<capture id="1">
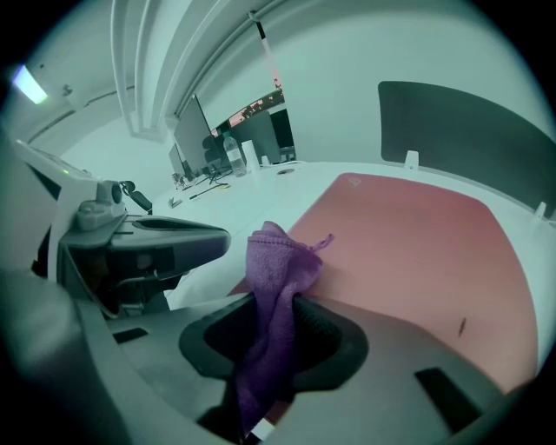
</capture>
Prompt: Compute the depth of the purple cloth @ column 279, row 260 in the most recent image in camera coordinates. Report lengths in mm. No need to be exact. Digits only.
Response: 96

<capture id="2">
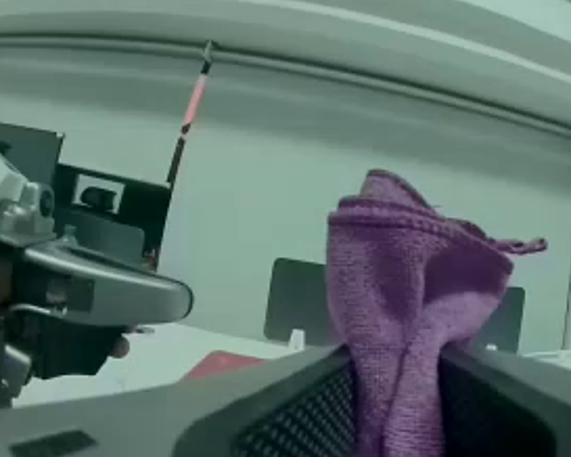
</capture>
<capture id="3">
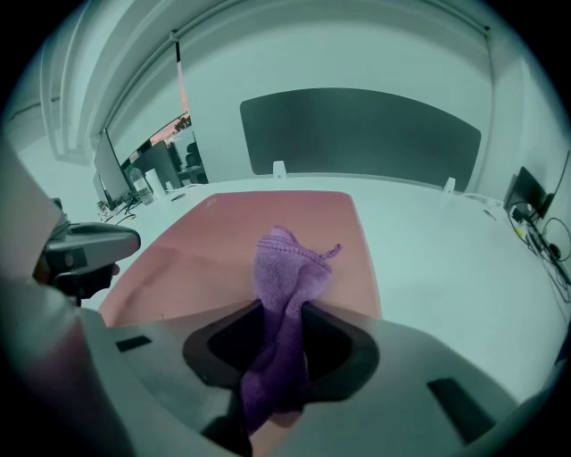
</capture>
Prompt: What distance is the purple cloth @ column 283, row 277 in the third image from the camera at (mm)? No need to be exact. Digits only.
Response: 96

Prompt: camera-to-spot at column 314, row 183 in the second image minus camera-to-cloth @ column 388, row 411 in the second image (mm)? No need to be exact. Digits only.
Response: 1092

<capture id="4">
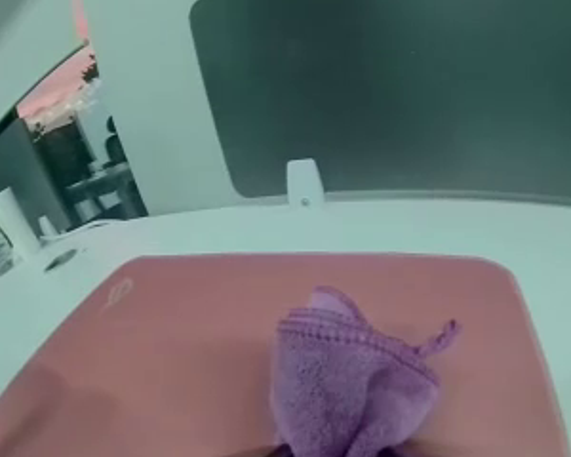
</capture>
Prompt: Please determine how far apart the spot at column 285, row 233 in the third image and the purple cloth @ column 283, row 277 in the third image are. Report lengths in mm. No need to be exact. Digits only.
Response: 41

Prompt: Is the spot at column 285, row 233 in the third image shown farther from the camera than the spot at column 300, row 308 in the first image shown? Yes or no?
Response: Yes.

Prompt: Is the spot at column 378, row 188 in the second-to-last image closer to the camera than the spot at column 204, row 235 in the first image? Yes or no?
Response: No.

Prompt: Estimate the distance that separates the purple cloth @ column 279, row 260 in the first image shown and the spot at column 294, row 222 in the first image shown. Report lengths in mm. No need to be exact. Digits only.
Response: 123

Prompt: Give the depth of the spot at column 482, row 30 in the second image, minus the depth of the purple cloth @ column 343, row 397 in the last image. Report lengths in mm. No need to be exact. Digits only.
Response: 825

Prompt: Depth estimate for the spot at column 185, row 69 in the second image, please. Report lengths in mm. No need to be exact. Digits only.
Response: 1270

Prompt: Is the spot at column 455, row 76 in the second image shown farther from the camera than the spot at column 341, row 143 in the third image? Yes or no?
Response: Yes.

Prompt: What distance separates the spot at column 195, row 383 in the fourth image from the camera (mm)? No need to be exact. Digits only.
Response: 151

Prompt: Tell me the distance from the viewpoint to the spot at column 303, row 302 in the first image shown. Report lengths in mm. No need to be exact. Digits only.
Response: 83

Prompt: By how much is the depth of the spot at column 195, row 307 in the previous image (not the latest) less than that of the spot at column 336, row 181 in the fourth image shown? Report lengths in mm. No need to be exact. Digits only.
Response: 211

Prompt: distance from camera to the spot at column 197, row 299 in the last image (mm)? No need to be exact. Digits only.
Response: 228

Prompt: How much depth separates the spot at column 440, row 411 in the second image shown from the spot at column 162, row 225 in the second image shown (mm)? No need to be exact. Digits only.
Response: 1186

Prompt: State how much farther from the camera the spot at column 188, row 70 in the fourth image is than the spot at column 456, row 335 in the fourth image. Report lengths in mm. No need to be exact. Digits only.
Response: 471

